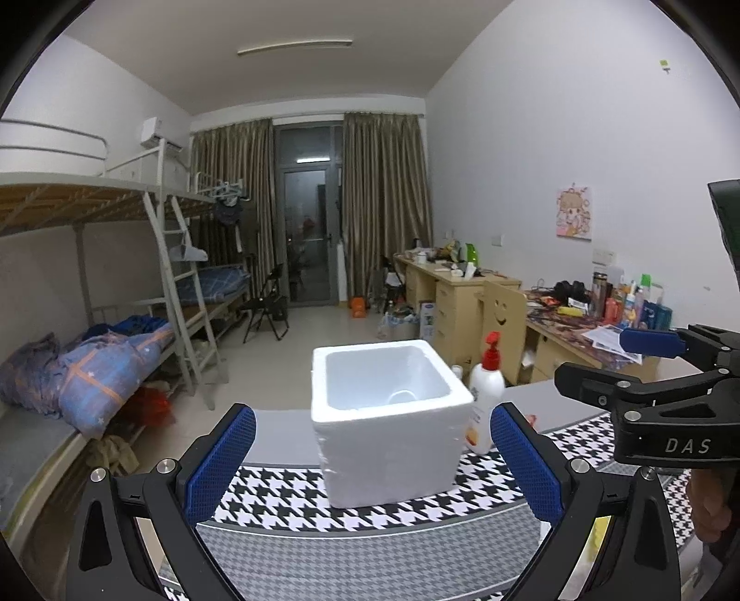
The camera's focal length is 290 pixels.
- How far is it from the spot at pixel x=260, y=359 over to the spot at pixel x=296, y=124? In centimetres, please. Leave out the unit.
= 315.0
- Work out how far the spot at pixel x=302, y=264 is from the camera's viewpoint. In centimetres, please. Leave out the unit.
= 384.8
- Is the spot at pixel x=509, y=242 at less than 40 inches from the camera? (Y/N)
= N.
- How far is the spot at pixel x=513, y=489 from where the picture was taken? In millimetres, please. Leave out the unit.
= 320
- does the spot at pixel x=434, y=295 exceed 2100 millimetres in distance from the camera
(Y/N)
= Y.
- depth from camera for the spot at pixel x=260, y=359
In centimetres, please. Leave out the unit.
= 240.3
